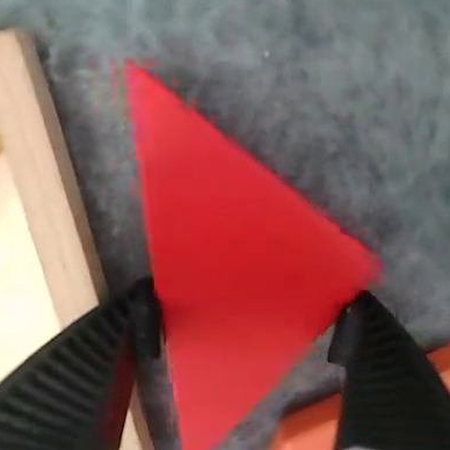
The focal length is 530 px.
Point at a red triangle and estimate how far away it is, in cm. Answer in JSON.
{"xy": [256, 273], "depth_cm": 11.0}
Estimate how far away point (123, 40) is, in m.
0.108
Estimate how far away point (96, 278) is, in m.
0.116
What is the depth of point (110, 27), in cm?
10.7
